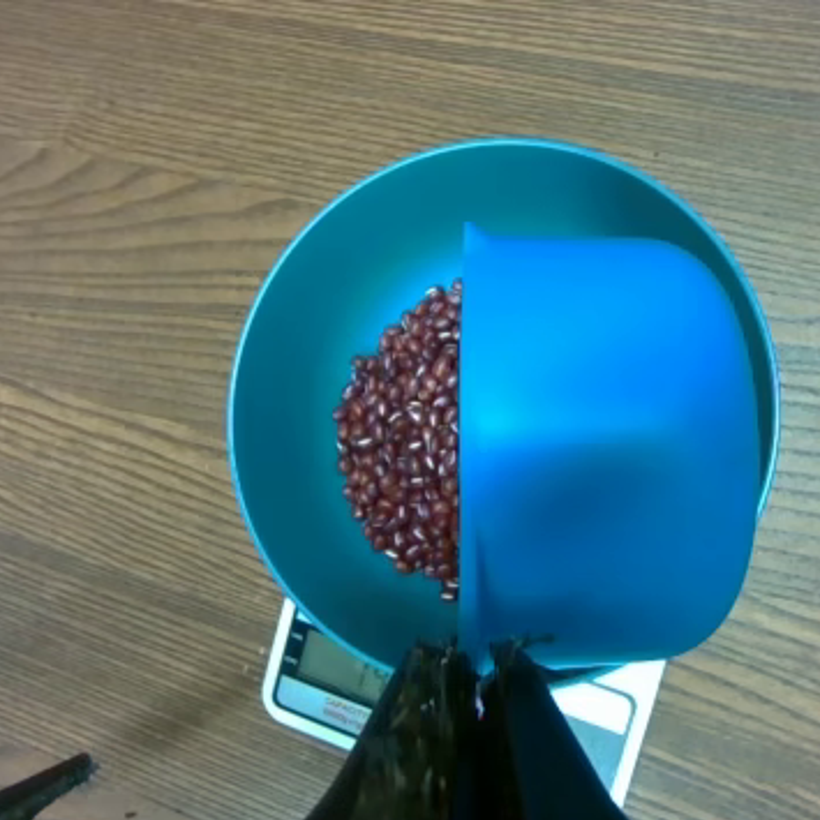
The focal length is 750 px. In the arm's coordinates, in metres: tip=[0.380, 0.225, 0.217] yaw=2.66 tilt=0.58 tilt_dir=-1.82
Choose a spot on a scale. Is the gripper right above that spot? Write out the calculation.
Scale: pixel (322, 684)
Where the gripper would land: (569, 567)
Gap right in the image ~ -0.101 m
Gap up in the image ~ -0.049 m
Image right, in the arm's axes = (cos(yaw), sin(yaw)) = (cos(2.66), sin(2.66)) = (-0.886, 0.463)
Image up, in the arm's axes = (-sin(yaw), cos(yaw)) = (-0.463, -0.886)
Move = gap right * image right + gap up * image up = -0.101 * (-0.886, 0.463) + (-0.049) * (-0.463, -0.886) = (0.112, -0.003) m
Target = tip + move = (0.380, 0.225) + (0.112, -0.003) = (0.492, 0.222) m
Distance to move = sqrt(0.112**2 + (-0.003)**2) = 0.112 m
Lined up (within 0.02 m)? 0.112 >= 0.02, so no
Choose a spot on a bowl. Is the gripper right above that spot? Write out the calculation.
Bowl: pixel (537, 188)
Where the gripper would land: (569, 567)
Gap right in the image ~ -0.006 m
Gap up in the image ~ 0.129 m
Image right, in the arm's axes = (cos(yaw), sin(yaw)) = (cos(2.66), sin(2.66)) = (-0.886, 0.463)
Image up, in the arm's axes = (-sin(yaw), cos(yaw)) = (-0.463, -0.886)
Move = gap right * image right + gap up * image up = -0.006 * (-0.886, 0.463) + 0.129 * (-0.463, -0.886) = (-0.054, -0.117) m
Target = tip + move = (0.380, 0.225) + (-0.054, -0.117) = (0.326, 0.108) m
Distance to move = sqrt((-0.054)**2 + (-0.117)**2) = 0.129 m
Lined up (within 0.02 m)? 0.129 >= 0.02, so no
